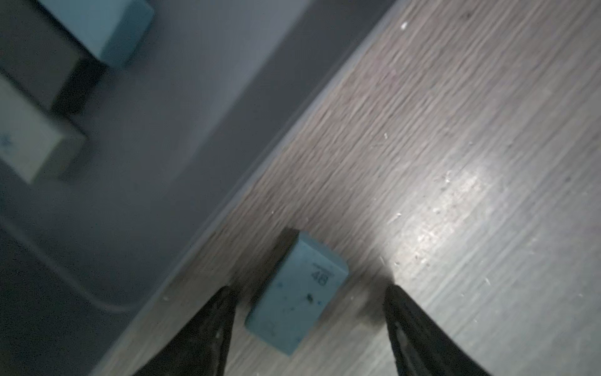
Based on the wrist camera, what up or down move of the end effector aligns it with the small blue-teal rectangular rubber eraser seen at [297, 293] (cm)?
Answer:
up 1.3 cm
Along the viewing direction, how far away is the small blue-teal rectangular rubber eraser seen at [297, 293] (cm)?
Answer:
approximately 8.4 cm
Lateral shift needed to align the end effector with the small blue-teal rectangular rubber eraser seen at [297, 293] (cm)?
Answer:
left 0.3 cm
